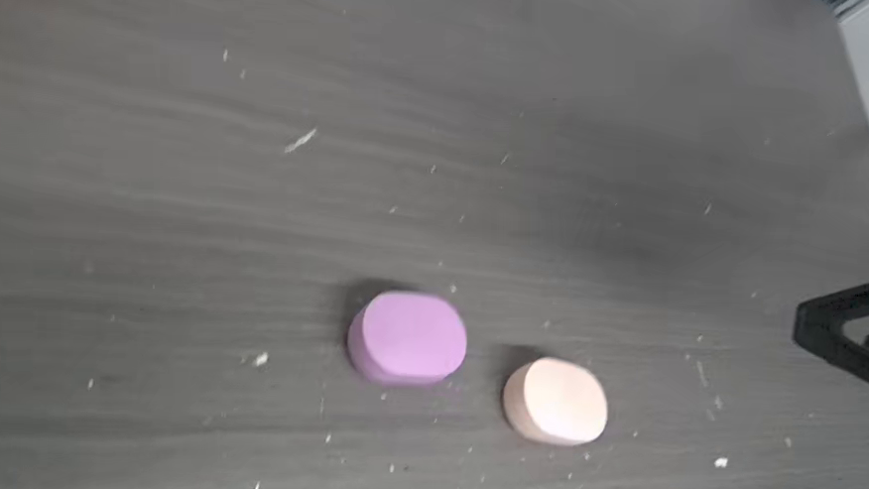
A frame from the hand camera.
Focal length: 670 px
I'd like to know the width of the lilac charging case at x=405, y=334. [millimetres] 44 millimetres
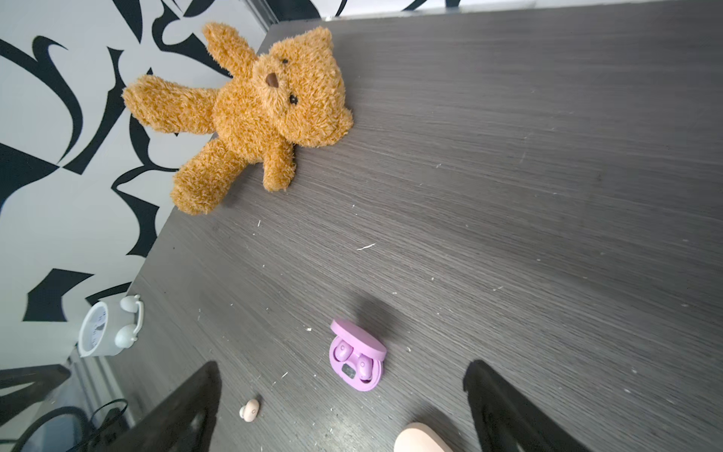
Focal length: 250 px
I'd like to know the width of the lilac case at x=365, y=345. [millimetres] 57 millimetres
